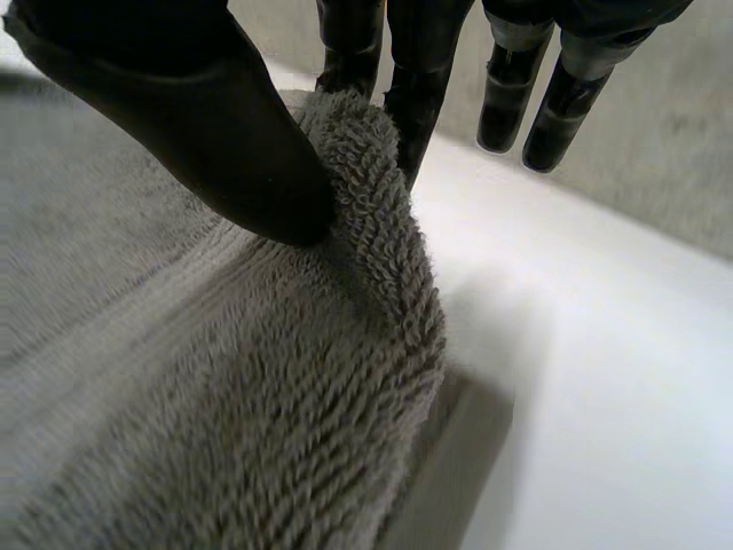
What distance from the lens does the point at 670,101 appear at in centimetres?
44.7

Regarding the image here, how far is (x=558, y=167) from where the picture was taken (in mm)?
518

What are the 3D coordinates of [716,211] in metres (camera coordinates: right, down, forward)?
(0.363, -0.062, 0.458)

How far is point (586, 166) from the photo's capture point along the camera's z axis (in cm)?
50.4

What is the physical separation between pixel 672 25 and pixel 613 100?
0.077 m

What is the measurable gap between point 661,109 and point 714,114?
44mm

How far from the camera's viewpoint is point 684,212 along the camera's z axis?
0.472m

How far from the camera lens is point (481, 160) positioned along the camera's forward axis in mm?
514

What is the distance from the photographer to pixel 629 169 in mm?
484

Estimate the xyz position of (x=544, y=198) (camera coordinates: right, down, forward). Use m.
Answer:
(0.192, -0.076, 0.474)

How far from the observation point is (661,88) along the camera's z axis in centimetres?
44.7

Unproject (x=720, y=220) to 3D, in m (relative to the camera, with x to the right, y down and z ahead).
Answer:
(0.368, -0.052, 0.458)

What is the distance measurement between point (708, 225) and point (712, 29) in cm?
18.7

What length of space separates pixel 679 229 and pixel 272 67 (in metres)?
0.551

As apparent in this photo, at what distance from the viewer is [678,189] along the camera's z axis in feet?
1.535

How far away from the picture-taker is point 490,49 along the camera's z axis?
0.513 meters

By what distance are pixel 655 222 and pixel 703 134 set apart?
3.79 inches
